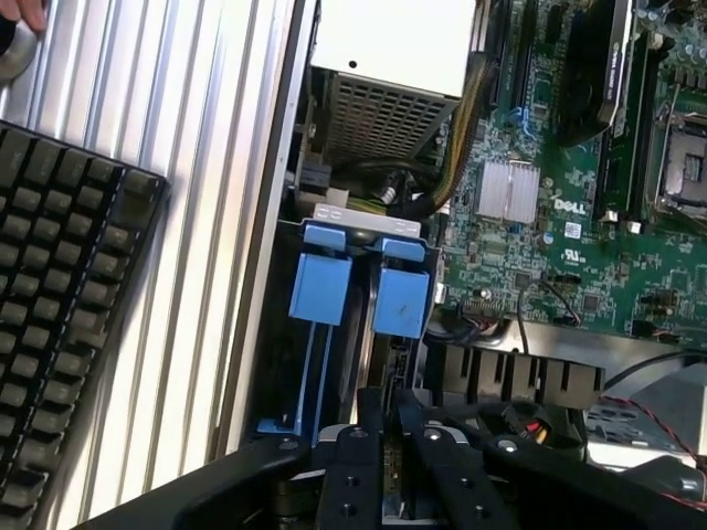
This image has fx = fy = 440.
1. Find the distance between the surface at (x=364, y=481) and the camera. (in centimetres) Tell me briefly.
It's roughly 8.8 cm from the lens.
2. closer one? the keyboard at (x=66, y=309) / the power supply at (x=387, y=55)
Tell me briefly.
It's the power supply.
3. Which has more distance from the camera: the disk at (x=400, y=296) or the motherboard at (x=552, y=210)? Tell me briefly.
The motherboard is more distant.
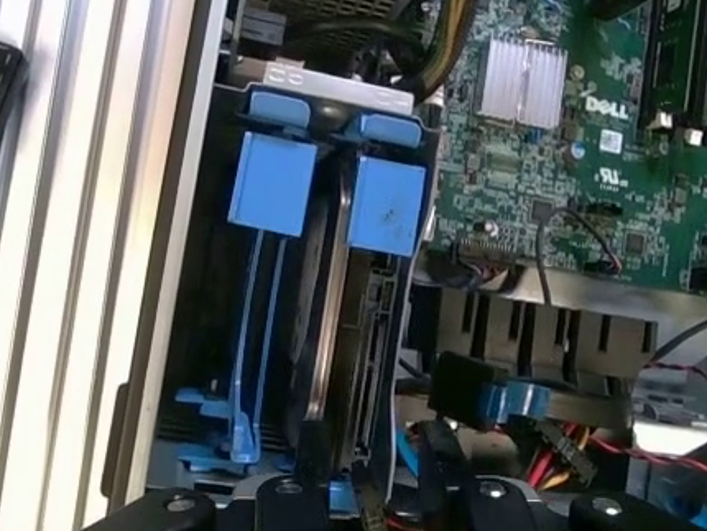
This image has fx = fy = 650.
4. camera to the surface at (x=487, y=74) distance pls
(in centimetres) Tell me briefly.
I'd estimate 33.5 cm.
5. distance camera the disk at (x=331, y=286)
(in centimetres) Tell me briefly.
About 19.3 cm.
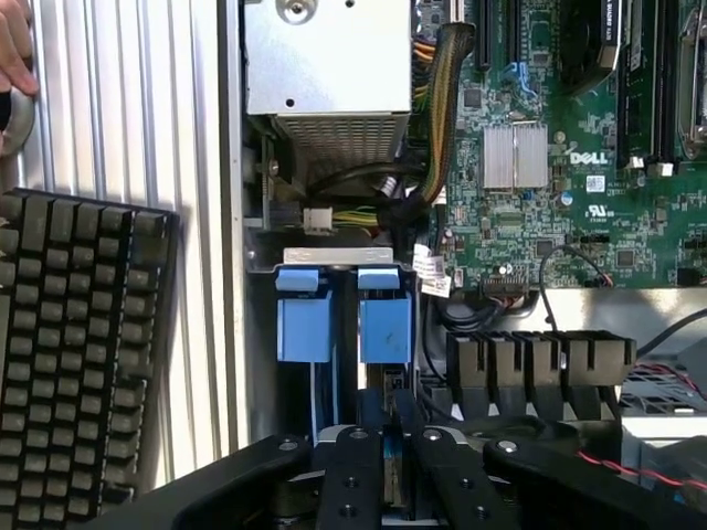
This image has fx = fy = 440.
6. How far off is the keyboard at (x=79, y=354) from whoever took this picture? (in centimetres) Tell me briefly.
Looks like 31.2 cm.
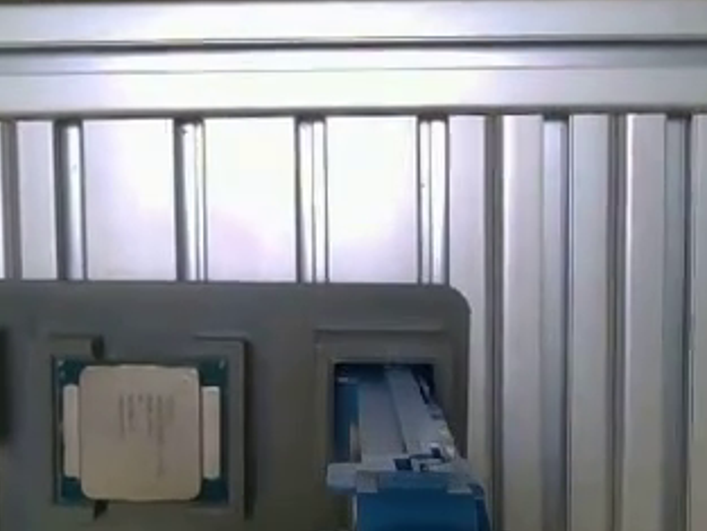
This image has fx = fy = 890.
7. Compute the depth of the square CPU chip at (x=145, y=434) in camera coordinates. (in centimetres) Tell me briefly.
Approximately 27.0 cm.
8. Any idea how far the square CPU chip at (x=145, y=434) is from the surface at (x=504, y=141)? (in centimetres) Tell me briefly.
14.6 cm
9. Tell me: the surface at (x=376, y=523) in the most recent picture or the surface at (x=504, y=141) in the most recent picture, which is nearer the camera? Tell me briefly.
The surface at (x=376, y=523) in the most recent picture is closer to the camera.
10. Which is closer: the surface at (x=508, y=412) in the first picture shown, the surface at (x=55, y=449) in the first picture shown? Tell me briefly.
It looks like the surface at (x=508, y=412) in the first picture shown is nearer.
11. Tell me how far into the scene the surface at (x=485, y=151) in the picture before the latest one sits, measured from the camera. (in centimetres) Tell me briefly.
I'd say 30.0 cm.
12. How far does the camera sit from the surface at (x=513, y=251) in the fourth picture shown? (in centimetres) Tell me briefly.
The depth is 28.9 cm.
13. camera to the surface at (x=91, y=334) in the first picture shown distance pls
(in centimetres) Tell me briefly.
Around 29.2 cm.
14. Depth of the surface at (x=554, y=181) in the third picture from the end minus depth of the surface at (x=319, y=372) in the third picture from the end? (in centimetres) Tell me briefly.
16.0 cm farther.
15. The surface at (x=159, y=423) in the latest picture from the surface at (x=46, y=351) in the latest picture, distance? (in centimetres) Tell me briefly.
Roughly 4.3 cm in a straight line.
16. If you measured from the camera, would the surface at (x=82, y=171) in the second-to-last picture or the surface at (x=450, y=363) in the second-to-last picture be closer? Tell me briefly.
Pretty sure it's the surface at (x=450, y=363) in the second-to-last picture.
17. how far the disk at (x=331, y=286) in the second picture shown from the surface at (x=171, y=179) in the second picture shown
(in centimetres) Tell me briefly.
Straight line: 5.8 cm.
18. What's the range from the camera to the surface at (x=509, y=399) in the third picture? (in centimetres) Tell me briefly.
Roughly 24.1 cm.
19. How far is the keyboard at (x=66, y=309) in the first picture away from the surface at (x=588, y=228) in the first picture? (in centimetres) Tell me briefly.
It comes to 38.4 cm.
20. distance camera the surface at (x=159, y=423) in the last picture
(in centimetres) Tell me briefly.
27.0 cm or so.
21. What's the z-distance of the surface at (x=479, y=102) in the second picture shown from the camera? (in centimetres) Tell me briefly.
Around 33.7 cm.
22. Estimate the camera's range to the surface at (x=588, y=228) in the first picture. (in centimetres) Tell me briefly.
Estimated at 33.9 cm.
